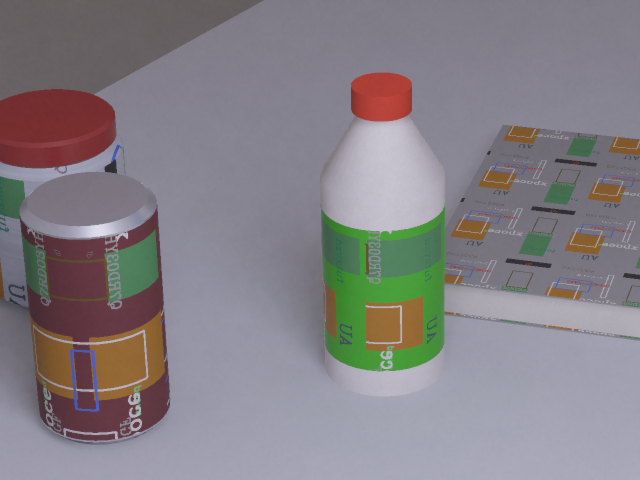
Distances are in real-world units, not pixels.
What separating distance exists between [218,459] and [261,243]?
0.736ft

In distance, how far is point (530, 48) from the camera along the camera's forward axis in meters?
1.49

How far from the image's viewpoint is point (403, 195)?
1048 mm

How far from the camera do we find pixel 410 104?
1050 millimetres

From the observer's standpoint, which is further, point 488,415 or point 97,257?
point 488,415

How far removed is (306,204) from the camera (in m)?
1.29

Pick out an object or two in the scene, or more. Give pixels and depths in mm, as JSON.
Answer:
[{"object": "bottle", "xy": [383, 246], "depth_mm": 1058}]

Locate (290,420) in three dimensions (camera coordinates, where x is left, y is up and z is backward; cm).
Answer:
(1.5, -9.1, -108.1)

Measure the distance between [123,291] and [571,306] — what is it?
25.8 cm

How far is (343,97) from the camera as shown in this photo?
4.686ft

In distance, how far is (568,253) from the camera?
1186 millimetres

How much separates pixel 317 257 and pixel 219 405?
0.16m

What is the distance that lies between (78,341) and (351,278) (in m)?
0.14

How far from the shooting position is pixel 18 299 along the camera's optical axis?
117.7cm

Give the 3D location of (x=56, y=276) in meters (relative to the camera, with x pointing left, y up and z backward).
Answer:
(0.125, -0.017, -1.020)

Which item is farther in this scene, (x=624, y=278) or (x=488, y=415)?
(x=624, y=278)

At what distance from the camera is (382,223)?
1.05 m

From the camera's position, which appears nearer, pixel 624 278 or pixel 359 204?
pixel 359 204
